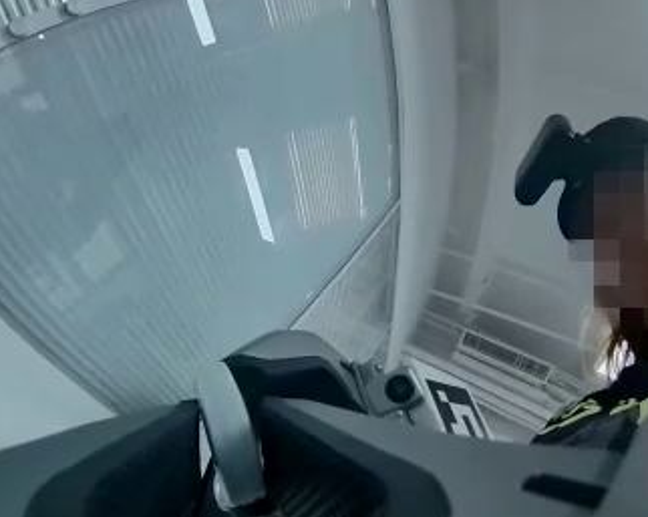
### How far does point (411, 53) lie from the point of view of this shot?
approx. 4.4 feet

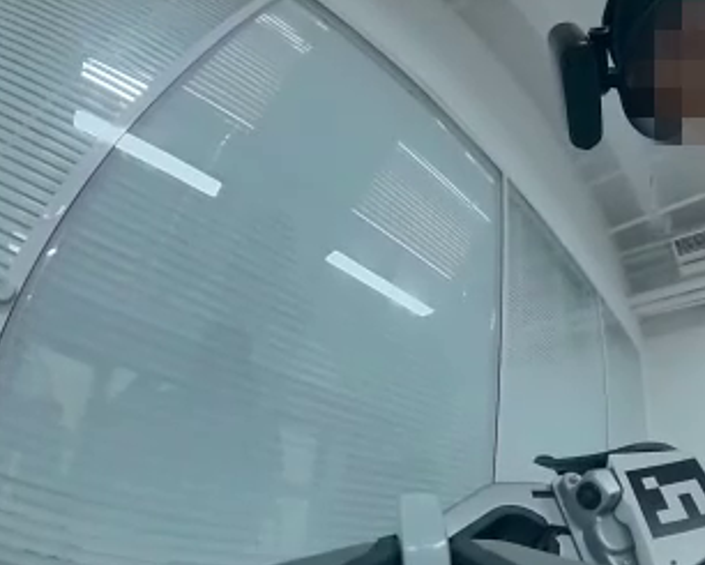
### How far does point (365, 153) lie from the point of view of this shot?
approx. 3.1 feet

